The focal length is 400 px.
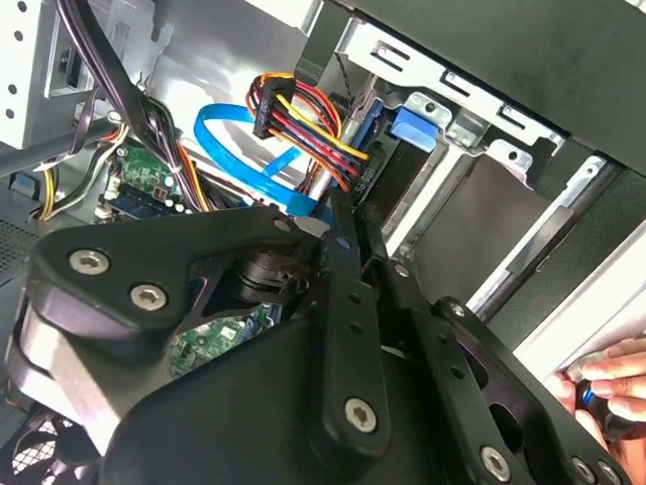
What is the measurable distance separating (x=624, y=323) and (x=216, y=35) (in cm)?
42.0

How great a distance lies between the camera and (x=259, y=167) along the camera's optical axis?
326 millimetres

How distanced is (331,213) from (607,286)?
1.069 ft

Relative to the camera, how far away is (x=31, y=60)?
145 mm

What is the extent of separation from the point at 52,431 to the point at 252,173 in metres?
0.336

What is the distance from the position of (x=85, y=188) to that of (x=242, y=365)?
32.1 cm

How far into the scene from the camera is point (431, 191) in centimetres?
16.0

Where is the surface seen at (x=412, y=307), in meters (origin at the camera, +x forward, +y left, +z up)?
(0.102, -0.023, -0.017)

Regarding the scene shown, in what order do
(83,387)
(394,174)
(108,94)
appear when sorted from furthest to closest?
1. (108,94)
2. (394,174)
3. (83,387)

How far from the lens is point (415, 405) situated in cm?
7.9

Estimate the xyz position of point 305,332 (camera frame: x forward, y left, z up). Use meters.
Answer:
(0.084, 0.003, -0.019)

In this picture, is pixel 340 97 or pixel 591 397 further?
pixel 591 397

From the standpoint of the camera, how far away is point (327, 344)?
0.241 ft

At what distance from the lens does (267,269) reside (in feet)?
0.356

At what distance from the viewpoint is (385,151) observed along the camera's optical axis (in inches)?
6.14

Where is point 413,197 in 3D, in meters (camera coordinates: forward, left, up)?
(0.163, -0.038, 0.018)

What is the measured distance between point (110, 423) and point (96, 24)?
17.9 centimetres

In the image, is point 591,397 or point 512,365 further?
point 591,397

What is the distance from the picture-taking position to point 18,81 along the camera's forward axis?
0.149m

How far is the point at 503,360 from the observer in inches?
4.09

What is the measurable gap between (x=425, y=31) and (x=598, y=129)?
6.4cm

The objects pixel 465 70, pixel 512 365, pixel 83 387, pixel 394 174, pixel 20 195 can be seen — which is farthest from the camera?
pixel 20 195

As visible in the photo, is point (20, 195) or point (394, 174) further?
point (20, 195)
